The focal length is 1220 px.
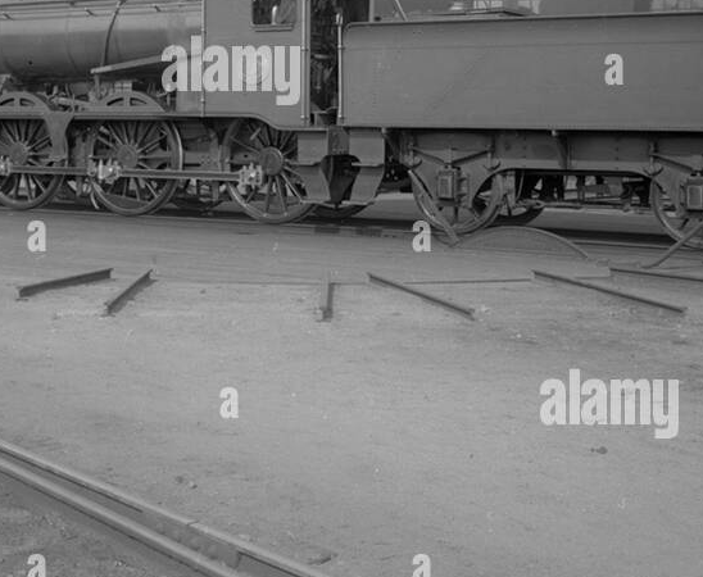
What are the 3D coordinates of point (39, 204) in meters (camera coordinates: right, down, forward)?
(-4.00, -1.06, 15.30)

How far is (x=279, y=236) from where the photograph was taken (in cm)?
1270

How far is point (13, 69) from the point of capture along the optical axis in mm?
15553

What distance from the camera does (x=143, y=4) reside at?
47.1ft

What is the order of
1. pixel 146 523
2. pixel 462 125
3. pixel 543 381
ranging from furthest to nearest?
pixel 462 125, pixel 543 381, pixel 146 523

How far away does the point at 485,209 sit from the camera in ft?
40.1

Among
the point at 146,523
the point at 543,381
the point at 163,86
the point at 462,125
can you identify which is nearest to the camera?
the point at 146,523

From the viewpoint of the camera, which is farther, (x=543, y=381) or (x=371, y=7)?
(x=371, y=7)

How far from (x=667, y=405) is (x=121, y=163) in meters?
9.43

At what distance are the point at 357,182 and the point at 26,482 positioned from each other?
27.8 ft

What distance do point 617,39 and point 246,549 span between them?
816 cm

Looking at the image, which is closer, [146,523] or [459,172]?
[146,523]

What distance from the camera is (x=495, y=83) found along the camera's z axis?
11514mm

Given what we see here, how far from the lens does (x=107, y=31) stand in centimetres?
1449

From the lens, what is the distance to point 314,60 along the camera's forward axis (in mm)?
12781

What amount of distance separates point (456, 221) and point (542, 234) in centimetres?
101

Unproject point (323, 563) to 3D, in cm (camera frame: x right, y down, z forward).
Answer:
(-10, 86, 401)

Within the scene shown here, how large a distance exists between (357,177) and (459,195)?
119 centimetres

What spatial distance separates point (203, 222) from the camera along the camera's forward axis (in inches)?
544

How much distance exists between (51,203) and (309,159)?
4.57 m

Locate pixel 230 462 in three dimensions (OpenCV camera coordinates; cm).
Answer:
(-51, 71, 514)

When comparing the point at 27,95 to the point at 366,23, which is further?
the point at 27,95

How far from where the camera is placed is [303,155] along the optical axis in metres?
12.8
